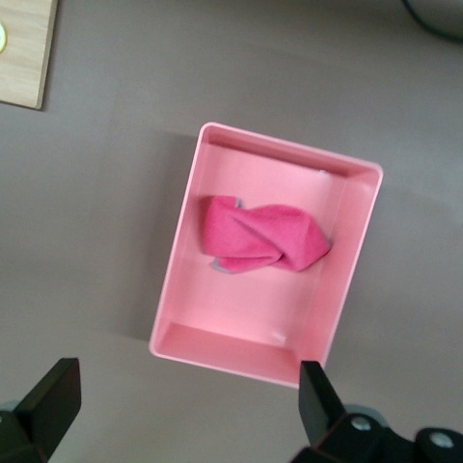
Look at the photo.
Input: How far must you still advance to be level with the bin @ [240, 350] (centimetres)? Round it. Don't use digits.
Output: thirty-nine centimetres
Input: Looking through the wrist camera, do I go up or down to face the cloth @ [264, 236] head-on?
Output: up
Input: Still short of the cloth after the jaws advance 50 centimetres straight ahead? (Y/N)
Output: N
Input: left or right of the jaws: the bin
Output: right
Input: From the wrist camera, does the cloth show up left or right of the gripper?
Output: right
